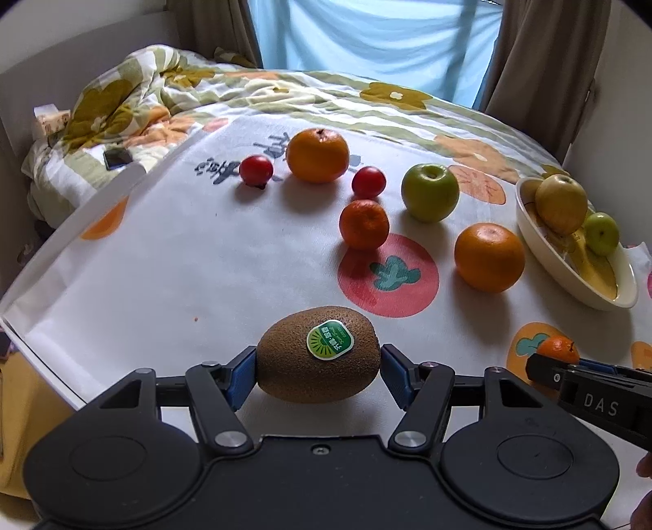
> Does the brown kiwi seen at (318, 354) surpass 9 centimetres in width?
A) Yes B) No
B
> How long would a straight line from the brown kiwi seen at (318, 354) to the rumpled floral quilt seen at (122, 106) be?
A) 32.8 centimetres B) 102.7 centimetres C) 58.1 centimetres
B
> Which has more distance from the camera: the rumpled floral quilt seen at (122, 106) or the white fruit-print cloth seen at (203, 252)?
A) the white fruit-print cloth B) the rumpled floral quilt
B
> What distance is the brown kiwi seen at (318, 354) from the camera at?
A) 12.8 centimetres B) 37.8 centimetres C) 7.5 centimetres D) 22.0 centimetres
A
